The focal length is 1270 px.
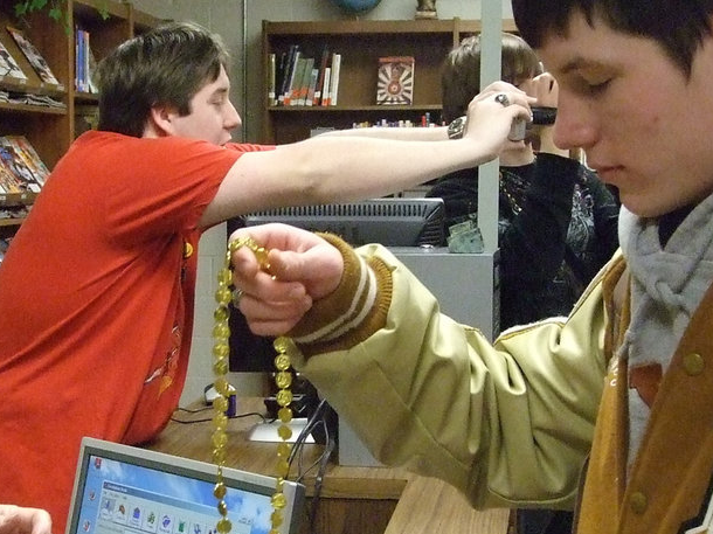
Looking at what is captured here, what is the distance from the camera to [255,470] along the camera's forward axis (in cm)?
266

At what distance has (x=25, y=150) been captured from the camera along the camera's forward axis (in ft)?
17.7

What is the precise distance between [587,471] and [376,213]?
151cm

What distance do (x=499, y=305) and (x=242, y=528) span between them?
4.47 feet

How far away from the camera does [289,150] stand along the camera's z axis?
2.45 m

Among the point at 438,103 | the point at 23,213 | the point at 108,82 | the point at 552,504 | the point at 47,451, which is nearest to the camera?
the point at 552,504

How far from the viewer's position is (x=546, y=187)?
8.80ft

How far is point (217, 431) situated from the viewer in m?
1.15

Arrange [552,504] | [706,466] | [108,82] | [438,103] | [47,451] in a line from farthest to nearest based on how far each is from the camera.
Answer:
[438,103], [108,82], [47,451], [552,504], [706,466]

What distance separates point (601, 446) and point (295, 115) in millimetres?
6009

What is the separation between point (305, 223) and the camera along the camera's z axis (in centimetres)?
278

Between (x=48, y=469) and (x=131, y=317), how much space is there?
0.33 meters

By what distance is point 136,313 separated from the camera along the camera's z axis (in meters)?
2.41

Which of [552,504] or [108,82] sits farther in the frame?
[108,82]

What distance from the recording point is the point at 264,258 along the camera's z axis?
1.23 meters

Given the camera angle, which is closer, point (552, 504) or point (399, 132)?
point (552, 504)

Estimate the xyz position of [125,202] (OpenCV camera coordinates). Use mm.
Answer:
(-440, -123, 2400)

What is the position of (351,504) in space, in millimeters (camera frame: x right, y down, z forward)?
(-10, 481, 2558)

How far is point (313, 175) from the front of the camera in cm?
244

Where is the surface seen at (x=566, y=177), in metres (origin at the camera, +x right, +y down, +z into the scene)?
(0.43, -0.18, 2.68)

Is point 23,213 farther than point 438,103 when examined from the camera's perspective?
No

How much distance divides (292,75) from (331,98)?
248mm

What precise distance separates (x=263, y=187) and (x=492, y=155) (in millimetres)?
448
